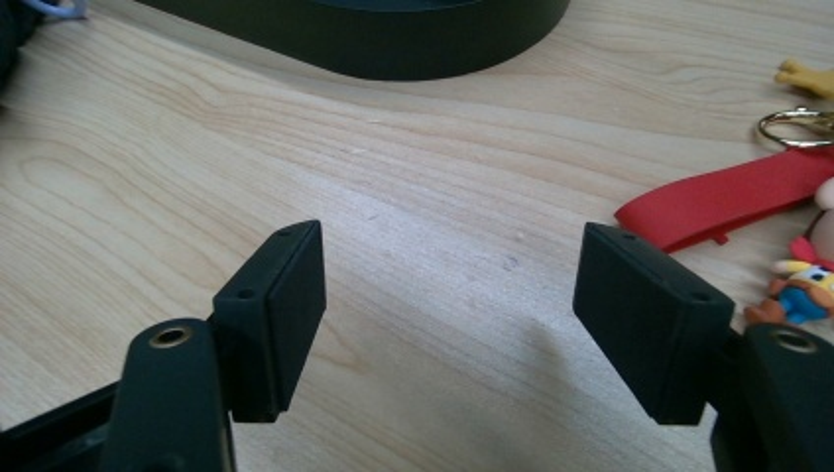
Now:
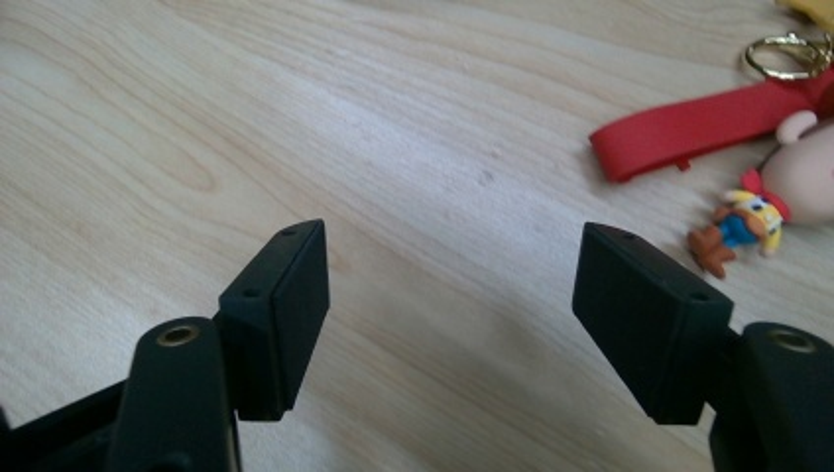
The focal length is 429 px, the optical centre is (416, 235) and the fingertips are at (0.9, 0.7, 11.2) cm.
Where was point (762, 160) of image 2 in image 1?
[807, 228]
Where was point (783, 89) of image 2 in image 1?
[808, 157]
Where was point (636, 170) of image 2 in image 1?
[670, 246]
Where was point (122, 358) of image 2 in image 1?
out of view
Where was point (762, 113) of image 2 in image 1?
[791, 181]
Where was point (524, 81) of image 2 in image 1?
[539, 167]
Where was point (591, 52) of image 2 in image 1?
[602, 135]
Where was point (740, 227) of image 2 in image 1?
[804, 299]
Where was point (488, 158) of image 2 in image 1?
[512, 243]
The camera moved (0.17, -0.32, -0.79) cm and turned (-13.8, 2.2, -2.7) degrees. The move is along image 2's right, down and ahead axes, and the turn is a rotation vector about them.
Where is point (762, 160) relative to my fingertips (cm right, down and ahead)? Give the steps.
In image 1: (807, 228)
Lens distortion: small
Without the rotation = (807, 228) rotated by (13.8, -2.2, 2.7) degrees = (790, 143)
Parallax in x = 790 − 762 = 28 px
Pixels from centre = 790 − 416 = 374 px
Depth = (focal length × move right − pixels from centre × move ahead) / parallax = (429 × 0.17 − 374 × (-0.79)) / 28 = (72.93 − (-295.46)) / 28 = 368.39 / 28 = 13.2 cm
Right of the camera = (x − centre x) × depth / focal length = (762 − 416) × 13.2 / 429 = 10.6 cm
Down from the camera = (y − centre y) × depth / focal length = (160 − 235) × 13.2 / 429 = -2.3 cm
From the fingertips = (right, down, depth) − fingertips = (10.6, -2.3, 13.2) − (0.9, 0.7, 11.2) = (9.7, -3.0, 2.0) cm
Between the fingers? no
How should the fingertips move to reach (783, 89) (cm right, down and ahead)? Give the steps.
In image 1: (808, 157)
Lens distortion: small
Without the rotation = (808, 157) rotated by (13.8, -2.2, 2.7) degrees = (810, 68)
Parallax in x = 810 − 783 = 27 px
Pixels from centre = 810 − 416 = 394 px
Depth = (focal length × move right − pixels from centre × move ahead) / parallax = (429 × 0.17 − 394 × (-0.79)) / 27 = (72.93 − (-311.26)) / 27 = 384.19 / 27 = 14.2 cm
Right of the camera ≈ 12.3 cm
Down from the camera ≈ -4.9 cm
From the fingertips = (right, down, depth) − fingertips = (12.3, -4.9, 14.2) − (0.9, 0.7, 11.2) = (11.4, -5.6, 3.0) cm
Between the fingers? no
